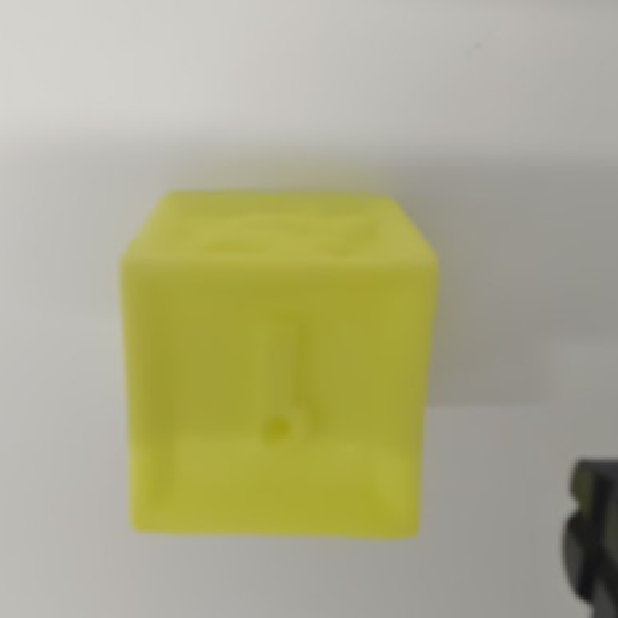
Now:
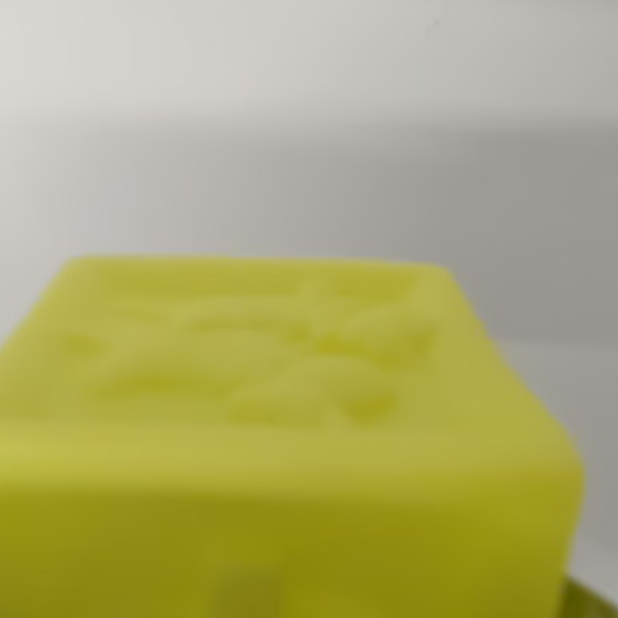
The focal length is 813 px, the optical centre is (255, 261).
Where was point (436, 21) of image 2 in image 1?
[479, 44]
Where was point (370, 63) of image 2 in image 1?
[404, 92]
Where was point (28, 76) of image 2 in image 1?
[17, 112]
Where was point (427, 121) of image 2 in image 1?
[468, 155]
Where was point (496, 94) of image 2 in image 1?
[546, 124]
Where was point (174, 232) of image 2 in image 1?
hidden
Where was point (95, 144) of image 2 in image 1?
[95, 186]
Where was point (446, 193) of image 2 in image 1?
[490, 235]
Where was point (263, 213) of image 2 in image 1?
hidden
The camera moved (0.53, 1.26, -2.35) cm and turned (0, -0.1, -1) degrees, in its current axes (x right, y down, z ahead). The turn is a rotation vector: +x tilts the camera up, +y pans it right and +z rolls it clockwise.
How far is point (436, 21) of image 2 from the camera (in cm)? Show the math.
In image 1: (479, 44)
Lens distortion: small
Without the rotation = (479, 44) rotated by (0, 0.1, 1) degrees = (484, 48)
Parallax in x = 484 - 436 = 48 px
Pixels from centre = 484 - 255 = 229 px
Depth = (focal length × move right - pixels from centre × move ahead) / parallax = (813 × 0.53 - 229 × (-2.35)) / 48 = (430.89 - (-538.15)) / 48 = 969.04 / 48 = 20.2 cm
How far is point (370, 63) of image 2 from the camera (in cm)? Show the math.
In image 1: (404, 92)
Lens distortion: small
Without the rotation = (404, 92) rotated by (0, 0.1, 1) degrees = (408, 95)
Parallax in x = 408 - 370 = 38 px
Pixels from centre = 408 - 255 = 153 px
Depth = (focal length × move right - pixels from centre × move ahead) / parallax = (813 × 0.53 - 153 × (-2.35)) / 38 = (430.89 - (-359.55)) / 38 = 790.44 / 38 = 20.8 cm
